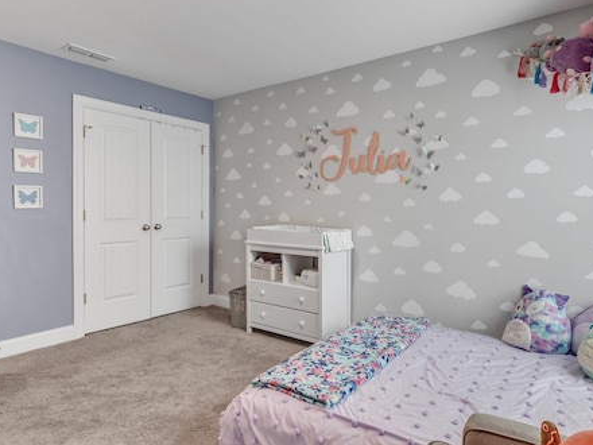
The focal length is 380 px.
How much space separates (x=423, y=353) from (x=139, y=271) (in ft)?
9.10

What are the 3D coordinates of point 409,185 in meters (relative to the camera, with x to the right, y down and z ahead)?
(0.87, -0.28, 2.82)

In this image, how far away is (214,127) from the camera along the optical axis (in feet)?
14.1

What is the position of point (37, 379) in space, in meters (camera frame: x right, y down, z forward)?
(-1.65, 1.00, 2.61)

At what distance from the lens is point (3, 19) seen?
8.50ft

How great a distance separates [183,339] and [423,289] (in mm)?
2015

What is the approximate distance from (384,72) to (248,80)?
4.35 ft

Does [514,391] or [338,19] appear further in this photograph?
[338,19]

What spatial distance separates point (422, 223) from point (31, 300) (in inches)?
121

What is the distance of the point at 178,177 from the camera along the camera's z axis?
4024 millimetres

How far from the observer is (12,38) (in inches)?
113

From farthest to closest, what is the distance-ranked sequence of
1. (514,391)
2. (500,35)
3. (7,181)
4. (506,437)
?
(7,181), (500,35), (514,391), (506,437)

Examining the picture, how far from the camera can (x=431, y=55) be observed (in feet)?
8.78

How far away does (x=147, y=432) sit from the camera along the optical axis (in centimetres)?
198

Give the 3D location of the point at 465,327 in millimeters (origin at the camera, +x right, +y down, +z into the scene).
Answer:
(1192, 730, 2559)

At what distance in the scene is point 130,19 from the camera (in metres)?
2.49

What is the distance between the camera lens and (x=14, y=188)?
3.02m

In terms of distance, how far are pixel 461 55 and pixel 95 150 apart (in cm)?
307

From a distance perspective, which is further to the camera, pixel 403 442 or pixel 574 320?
pixel 574 320

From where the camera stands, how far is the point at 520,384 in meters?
1.69

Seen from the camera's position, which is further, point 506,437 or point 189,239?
point 189,239

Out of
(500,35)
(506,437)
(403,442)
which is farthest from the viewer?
(500,35)

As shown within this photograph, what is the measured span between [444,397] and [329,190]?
79.1 inches
